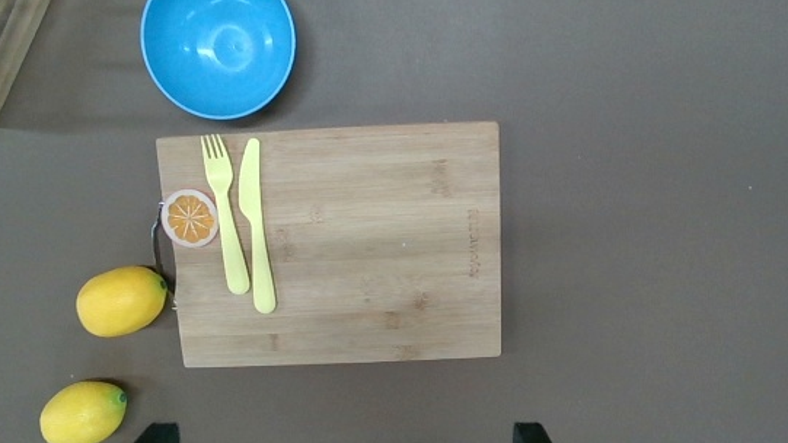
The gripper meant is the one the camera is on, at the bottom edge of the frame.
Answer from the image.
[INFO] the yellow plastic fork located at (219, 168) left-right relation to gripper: left
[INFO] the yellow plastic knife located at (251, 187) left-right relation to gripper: left
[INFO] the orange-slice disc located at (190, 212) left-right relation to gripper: left
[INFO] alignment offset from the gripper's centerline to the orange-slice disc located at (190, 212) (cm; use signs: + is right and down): -18.0, -3.8
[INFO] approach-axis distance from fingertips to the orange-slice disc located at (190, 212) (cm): 39.2
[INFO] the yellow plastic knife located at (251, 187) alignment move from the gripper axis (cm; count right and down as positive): -11.8, -6.2
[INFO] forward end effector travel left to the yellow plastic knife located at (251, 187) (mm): 388
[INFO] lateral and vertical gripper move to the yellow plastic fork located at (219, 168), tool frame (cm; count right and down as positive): -14.8, -8.0
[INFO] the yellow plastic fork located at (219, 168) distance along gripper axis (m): 0.385
